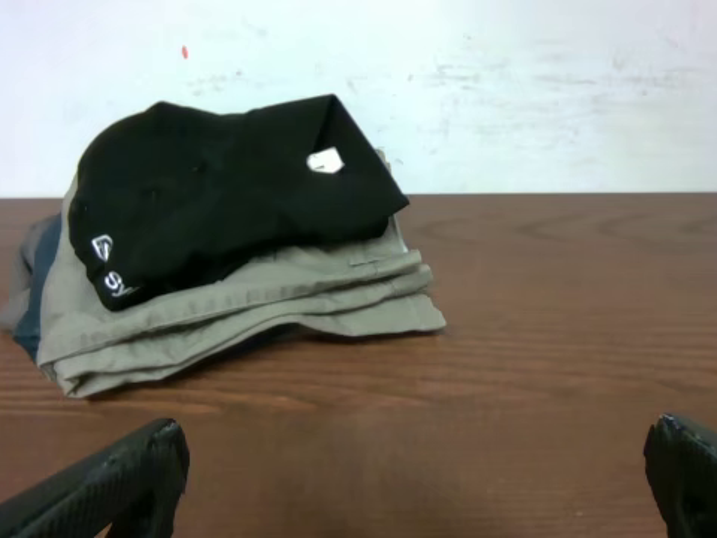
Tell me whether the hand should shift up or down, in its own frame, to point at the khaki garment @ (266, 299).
Down.
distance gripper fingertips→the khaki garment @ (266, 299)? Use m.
0.252 meters.
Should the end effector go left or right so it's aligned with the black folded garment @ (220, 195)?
Left.
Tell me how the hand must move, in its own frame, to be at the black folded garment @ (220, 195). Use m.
Left: 0.137 meters, down: 0.028 meters, forward: 0.251 meters.
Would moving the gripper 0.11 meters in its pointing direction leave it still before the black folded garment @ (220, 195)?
Yep.
